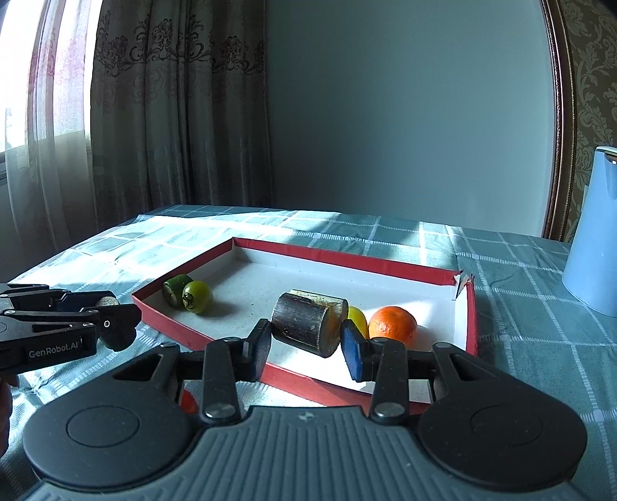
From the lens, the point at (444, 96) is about 0.824 metres away.
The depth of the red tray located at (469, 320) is 0.228 metres.
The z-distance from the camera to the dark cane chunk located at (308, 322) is 0.133 metres.
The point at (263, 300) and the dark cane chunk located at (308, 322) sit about 0.192 metres from each other.
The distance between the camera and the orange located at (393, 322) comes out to 0.228 metres.
